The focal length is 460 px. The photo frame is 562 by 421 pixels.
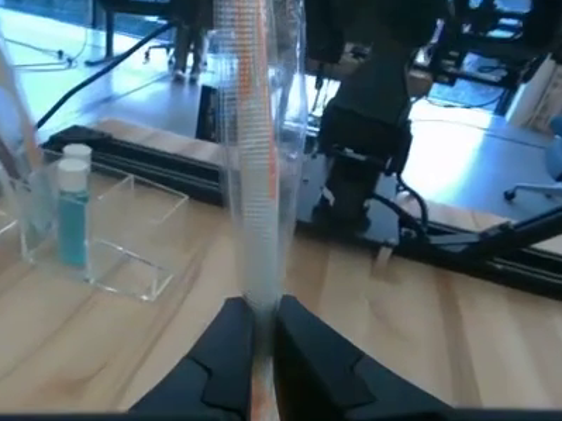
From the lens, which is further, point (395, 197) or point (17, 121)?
point (395, 197)

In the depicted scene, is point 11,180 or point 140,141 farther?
point 140,141

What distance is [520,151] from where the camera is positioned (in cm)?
407.0

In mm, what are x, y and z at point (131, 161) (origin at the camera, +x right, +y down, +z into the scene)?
(-192, -63, 568)

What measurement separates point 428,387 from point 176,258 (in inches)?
9.46

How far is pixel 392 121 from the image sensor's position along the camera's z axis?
0.462 m

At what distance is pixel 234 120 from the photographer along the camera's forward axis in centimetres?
10.5

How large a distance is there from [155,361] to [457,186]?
303.7cm

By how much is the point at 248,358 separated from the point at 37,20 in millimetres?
5434

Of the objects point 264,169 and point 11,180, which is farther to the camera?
point 11,180

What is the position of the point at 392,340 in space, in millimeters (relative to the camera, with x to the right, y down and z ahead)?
(92, 110, 394)

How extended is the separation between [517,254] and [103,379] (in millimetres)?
456

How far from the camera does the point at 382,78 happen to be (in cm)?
45.6

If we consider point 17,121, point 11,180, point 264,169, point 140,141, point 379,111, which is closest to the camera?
point 264,169

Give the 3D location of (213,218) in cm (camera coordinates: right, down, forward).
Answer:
(-7.7, 1.0, 50.7)

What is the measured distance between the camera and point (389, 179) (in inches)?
22.95

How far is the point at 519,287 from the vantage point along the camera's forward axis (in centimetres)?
50.9

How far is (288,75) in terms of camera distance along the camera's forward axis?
4.56 inches

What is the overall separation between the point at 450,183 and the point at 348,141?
9.203 ft

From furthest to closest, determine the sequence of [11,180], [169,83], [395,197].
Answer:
[169,83] > [395,197] > [11,180]

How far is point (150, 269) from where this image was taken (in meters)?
0.404

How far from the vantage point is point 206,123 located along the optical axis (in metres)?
2.387

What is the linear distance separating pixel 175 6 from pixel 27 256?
0.282 metres
